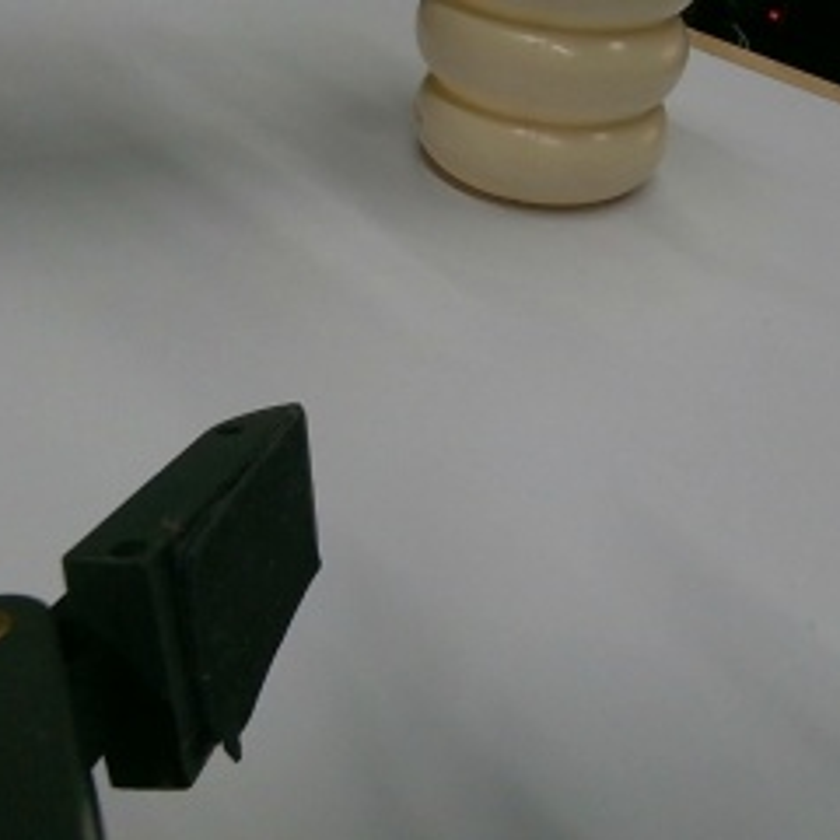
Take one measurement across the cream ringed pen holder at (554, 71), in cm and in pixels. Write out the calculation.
Physical span ≈ 9.0 cm
Opposite edges: (418, 103), (659, 103)
Apparent span = 659 − 418 = 241 px
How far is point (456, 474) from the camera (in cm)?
19.1
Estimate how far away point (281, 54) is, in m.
0.376
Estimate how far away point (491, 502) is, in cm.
18.6
